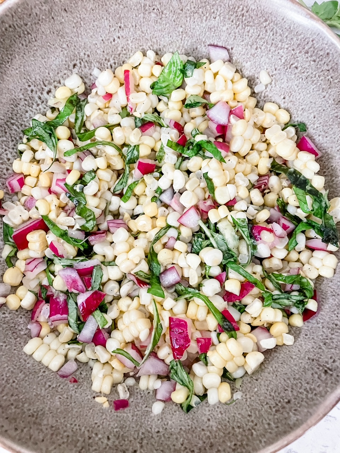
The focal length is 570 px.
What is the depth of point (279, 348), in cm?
31.5
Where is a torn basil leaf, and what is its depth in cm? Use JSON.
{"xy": [169, 77], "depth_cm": 33.5}
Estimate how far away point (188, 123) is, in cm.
33.9
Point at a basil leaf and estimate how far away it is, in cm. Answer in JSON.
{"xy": [154, 333], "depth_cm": 30.7}
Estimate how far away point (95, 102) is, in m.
0.343
